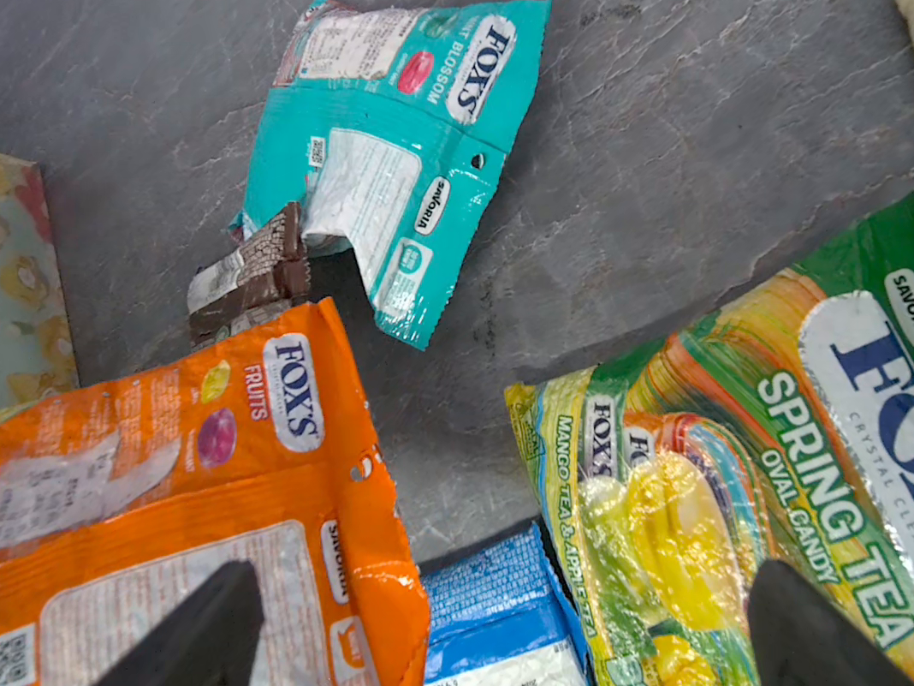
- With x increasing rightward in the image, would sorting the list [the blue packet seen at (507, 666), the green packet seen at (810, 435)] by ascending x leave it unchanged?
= yes
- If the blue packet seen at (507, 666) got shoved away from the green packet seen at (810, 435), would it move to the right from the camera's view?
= no
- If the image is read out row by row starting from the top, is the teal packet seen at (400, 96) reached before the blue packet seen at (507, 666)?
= yes
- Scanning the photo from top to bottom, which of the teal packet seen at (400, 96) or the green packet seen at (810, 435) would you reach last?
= the green packet
